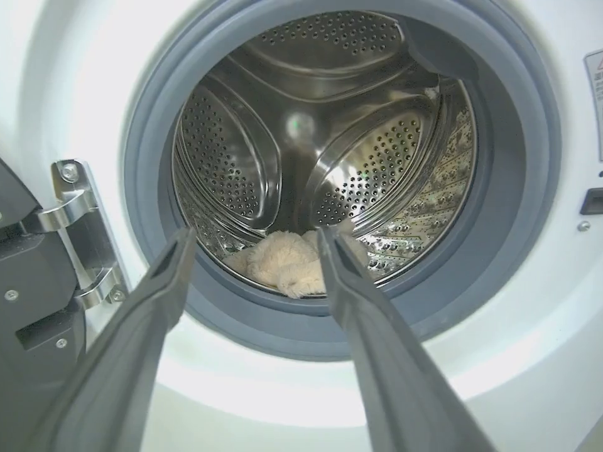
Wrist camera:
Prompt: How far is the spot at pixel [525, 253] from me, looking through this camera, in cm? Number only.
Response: 27.9

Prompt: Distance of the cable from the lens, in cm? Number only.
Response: Not found

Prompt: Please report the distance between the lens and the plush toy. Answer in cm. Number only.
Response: 41.0

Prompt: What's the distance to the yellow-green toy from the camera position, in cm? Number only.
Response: Not in view

